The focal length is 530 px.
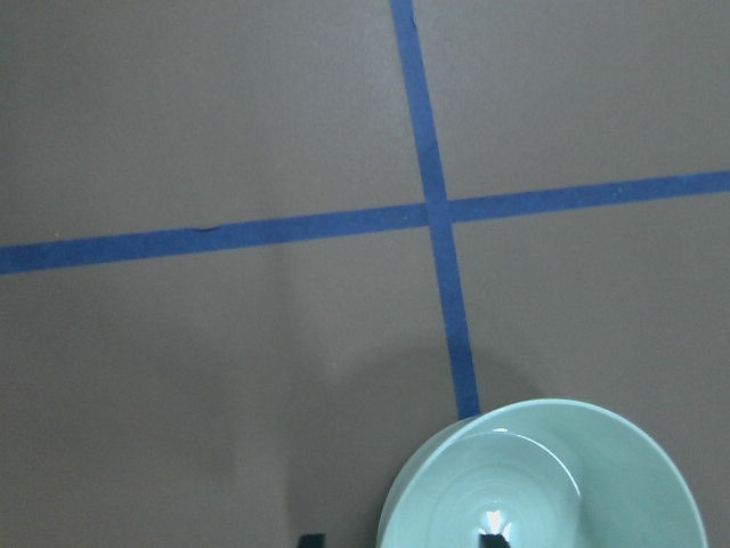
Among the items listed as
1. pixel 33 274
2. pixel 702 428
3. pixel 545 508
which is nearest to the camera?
pixel 33 274

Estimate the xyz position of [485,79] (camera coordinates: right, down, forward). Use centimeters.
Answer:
(5.3, -8.7, 23.4)

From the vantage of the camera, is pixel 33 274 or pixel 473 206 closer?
pixel 33 274

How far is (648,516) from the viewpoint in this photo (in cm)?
19.8

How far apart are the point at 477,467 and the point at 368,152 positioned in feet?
0.446

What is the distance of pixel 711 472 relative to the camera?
236 mm

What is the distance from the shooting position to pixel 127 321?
0.199 meters

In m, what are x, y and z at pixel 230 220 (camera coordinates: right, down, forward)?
(-0.053, -0.022, 0.210)

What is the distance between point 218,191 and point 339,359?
82 mm

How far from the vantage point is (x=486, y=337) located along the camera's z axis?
8.79 inches

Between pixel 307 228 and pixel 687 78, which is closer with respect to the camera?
pixel 307 228

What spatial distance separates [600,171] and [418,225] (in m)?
0.090

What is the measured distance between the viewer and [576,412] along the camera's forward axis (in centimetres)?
18.2

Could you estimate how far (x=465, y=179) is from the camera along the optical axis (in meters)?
0.228

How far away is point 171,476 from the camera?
19.7 cm

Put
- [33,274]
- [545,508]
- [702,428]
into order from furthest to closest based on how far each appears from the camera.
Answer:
[702,428], [545,508], [33,274]

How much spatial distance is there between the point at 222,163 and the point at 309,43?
63 mm

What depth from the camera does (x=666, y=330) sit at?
0.783 ft

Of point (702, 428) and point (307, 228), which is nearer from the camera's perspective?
point (307, 228)

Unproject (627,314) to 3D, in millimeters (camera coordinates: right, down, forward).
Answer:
(117, 17, 236)

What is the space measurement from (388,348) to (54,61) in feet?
0.563

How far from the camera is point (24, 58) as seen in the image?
0.201 metres

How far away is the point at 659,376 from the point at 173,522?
8.33 inches
